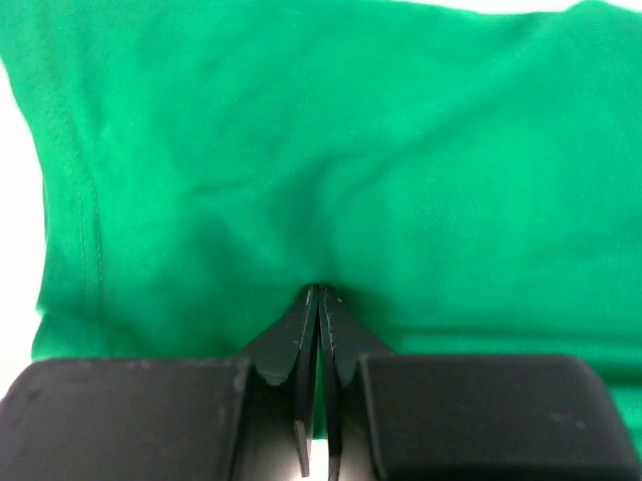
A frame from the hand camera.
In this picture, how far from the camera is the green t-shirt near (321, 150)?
13.9 cm
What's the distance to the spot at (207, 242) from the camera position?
15.0 cm
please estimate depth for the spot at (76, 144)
15.2 cm
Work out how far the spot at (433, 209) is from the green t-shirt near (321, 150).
4.4 cm
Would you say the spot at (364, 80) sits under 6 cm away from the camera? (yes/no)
No
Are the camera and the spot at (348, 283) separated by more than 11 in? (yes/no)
No
